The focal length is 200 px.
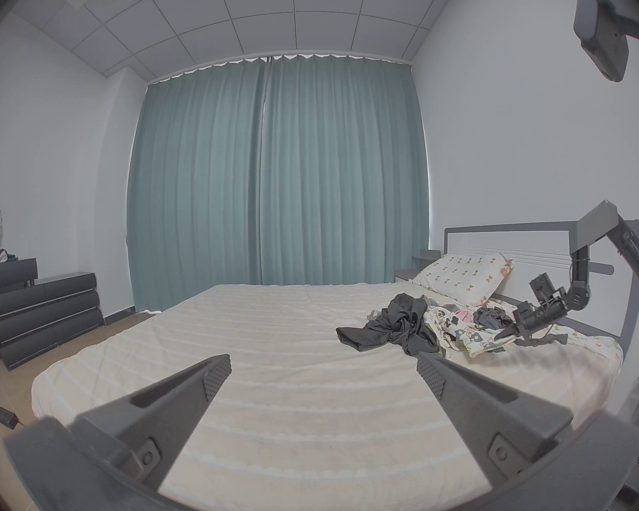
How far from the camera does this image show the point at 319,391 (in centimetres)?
42.1

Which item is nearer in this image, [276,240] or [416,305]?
[416,305]

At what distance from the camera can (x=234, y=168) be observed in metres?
1.743

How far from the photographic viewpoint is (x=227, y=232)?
5.879ft

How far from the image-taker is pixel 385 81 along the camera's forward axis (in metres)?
1.721

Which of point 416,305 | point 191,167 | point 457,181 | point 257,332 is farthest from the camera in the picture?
point 191,167

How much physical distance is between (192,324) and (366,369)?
75.5 cm

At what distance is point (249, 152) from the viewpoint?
1733 mm

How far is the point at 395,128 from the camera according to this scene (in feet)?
5.793

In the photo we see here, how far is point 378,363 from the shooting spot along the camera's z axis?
524 millimetres

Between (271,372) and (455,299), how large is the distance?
1.048 m

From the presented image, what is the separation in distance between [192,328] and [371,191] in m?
1.740

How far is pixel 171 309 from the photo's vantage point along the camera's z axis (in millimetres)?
951

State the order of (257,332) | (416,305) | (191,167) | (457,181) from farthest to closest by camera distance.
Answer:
1. (191,167)
2. (457,181)
3. (257,332)
4. (416,305)

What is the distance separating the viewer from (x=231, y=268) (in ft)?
5.954

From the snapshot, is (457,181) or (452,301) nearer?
(452,301)

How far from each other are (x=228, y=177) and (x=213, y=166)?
8.45 inches

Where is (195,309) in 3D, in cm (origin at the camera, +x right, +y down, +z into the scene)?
(-68.1, 29.6, 97.2)

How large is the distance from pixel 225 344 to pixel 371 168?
1.823 meters

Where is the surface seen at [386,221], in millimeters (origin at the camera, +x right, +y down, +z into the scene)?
(639, -327, 1848)

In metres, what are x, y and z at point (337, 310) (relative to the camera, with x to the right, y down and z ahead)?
(0.091, 0.276, 0.984)

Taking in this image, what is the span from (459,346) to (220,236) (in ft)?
6.405

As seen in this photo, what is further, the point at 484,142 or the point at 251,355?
the point at 484,142
